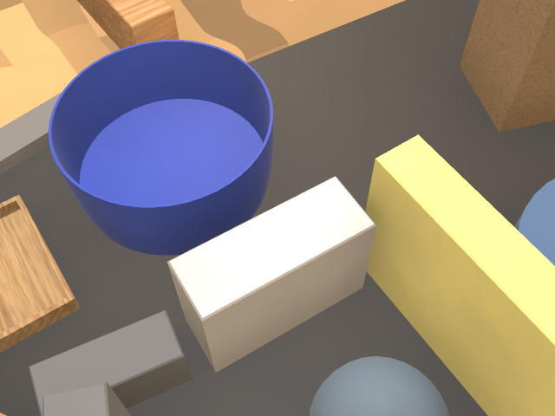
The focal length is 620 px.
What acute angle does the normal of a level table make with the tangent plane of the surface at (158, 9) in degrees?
around 89 degrees
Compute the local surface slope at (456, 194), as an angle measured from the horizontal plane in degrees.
around 0 degrees
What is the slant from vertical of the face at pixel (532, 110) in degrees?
around 0 degrees
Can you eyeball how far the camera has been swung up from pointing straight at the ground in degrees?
around 34 degrees
